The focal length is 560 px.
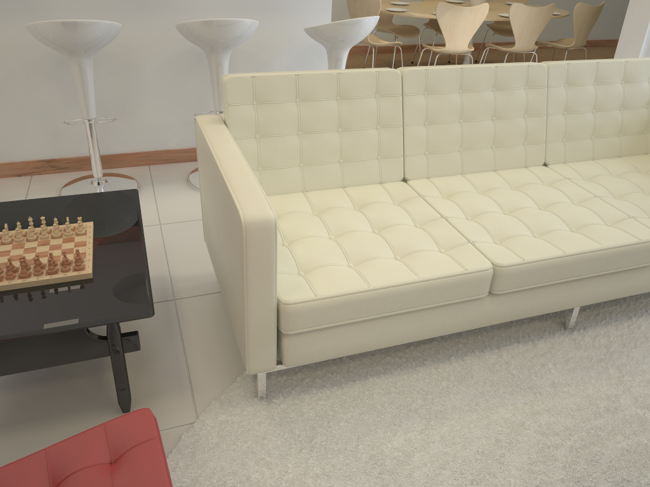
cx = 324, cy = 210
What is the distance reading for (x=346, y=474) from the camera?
5.55ft

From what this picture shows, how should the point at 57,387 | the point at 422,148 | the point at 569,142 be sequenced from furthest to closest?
the point at 569,142
the point at 422,148
the point at 57,387

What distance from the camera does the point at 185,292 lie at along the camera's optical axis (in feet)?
8.16

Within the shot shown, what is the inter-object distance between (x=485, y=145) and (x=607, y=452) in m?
1.40

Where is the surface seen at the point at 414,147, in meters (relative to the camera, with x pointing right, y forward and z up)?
(0.40, 2.55, 0.29)

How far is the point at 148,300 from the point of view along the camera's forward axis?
68.4 inches

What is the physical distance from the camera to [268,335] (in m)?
1.77

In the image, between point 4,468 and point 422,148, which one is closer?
point 4,468

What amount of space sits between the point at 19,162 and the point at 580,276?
316 cm

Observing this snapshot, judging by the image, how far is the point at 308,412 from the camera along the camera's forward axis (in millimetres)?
1903

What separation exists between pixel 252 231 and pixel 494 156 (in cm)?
155

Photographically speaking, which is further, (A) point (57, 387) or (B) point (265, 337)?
(A) point (57, 387)

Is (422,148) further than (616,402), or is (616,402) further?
(422,148)

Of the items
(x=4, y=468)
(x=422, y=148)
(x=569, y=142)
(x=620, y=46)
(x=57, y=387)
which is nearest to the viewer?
(x=4, y=468)

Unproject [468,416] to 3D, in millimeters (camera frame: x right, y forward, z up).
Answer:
(489, 1911, -703)

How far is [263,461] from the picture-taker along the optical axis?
1719 millimetres

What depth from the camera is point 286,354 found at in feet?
6.01

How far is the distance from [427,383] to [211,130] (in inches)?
49.3

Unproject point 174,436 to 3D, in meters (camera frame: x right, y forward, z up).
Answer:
(-0.48, 1.80, -0.72)

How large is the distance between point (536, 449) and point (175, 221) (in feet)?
6.78

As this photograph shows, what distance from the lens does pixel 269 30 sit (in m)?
3.59

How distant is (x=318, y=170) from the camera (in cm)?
242

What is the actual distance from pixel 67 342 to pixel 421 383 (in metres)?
1.20
